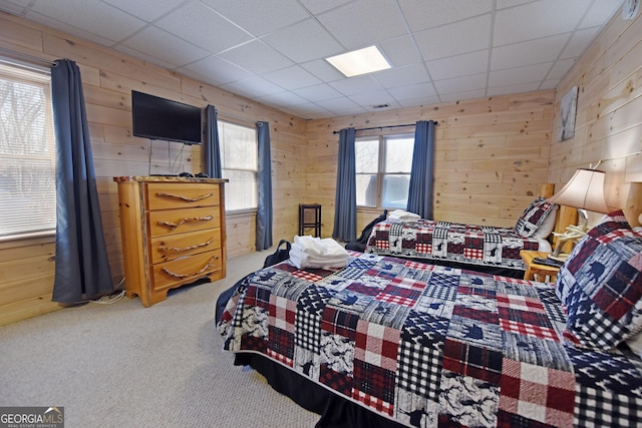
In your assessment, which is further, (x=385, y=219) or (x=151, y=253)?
(x=385, y=219)

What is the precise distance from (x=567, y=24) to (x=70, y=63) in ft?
13.1

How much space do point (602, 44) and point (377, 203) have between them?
317cm

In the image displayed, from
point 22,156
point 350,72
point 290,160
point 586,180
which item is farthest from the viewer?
point 290,160

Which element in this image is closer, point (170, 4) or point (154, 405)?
point (154, 405)

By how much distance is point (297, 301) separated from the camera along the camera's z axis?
1.37 meters

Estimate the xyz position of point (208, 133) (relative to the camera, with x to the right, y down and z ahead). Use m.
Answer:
(-1.44, -1.02, 3.37)

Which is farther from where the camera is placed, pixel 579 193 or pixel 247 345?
pixel 579 193

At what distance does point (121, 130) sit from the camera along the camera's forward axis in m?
2.66

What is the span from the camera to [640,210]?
4.51 feet

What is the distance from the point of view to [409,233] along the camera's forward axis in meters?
3.08

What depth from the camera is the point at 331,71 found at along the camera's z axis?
298 cm

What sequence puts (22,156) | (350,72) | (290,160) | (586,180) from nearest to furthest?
1. (586,180)
2. (22,156)
3. (350,72)
4. (290,160)

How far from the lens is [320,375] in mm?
1263

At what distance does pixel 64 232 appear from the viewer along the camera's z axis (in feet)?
7.31

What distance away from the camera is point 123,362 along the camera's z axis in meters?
1.70

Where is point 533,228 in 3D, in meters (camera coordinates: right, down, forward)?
(2.18, 0.14, 2.73)

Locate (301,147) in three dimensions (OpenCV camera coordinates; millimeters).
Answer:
(-382, -1293, 5180)

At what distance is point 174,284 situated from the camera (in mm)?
2582

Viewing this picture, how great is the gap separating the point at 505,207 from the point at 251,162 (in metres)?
3.84

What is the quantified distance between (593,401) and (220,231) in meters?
2.97

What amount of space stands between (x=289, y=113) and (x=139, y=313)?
3.77m

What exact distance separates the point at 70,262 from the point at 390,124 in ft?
14.5
